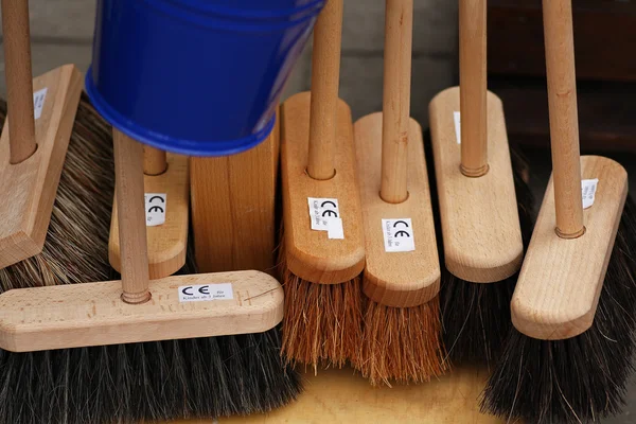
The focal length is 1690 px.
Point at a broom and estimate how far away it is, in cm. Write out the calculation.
Location: (161, 212)
Edges: (152, 279), (170, 153)
Span in the image = √((170 − 152)² + (279 − 153)²) = 127 px
Physical span ≈ 10.0 cm
Distance = focal length × physical span / span in the image = 1690 × 10.0 / 127 = 133.1 cm
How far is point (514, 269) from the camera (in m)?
1.286
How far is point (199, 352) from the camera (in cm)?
129.0
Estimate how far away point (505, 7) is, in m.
1.609
